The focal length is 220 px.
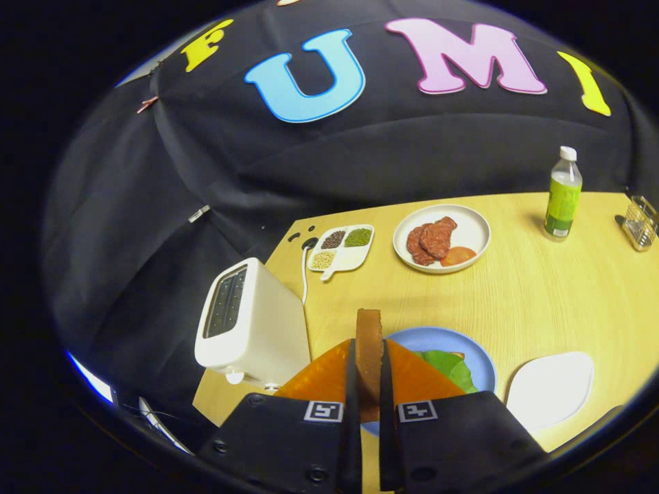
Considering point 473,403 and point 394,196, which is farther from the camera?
point 394,196

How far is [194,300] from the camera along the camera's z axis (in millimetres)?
829

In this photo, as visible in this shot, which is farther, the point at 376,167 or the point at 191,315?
the point at 191,315

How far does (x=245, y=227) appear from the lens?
3.301 feet

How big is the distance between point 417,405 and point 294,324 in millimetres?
325

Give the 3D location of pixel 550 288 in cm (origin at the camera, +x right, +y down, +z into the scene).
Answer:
(35.0, 7.5, 22.5)

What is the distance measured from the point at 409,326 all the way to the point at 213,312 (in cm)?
32.2

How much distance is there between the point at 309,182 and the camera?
715 mm

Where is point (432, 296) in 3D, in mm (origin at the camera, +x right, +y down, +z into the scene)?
(171, 97, 344)

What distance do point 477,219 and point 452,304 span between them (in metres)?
0.23

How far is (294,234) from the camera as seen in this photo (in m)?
0.77

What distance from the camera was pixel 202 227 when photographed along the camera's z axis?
0.92 metres

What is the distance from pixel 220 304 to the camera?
33.0 centimetres

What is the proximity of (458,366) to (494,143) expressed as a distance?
0.56m

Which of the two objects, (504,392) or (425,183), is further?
(425,183)

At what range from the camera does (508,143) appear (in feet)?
1.20

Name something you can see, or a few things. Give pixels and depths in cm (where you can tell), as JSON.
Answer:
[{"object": "clear bottle", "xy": [562, 195]}, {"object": "brown bread slice", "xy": [368, 350], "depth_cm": 11.6}, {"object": "toaster", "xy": [250, 326], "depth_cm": 25.6}, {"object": "round blue plate", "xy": [468, 353], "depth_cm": 22.5}, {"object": "small wire holder", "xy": [640, 223]}, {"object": "glossy white tray", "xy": [551, 389]}]

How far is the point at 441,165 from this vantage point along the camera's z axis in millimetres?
502
